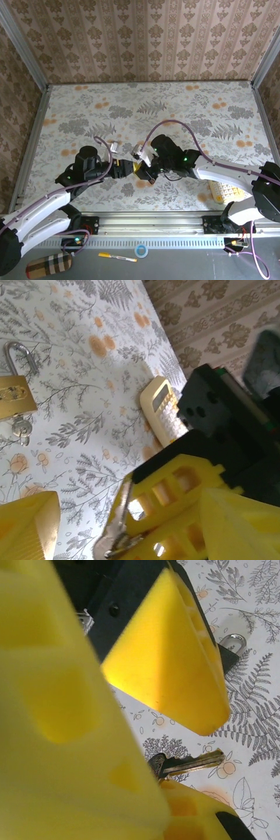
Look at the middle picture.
(1) does the gripper need to shift right to line up with the brass padlock at 5,397
Answer yes or no.
Solution: No
(2) How far must I push the gripper forward so the fingertips line up with the brass padlock at 5,397? Answer in cm. Round it. Write numbers in words.
Solution: Fourteen centimetres
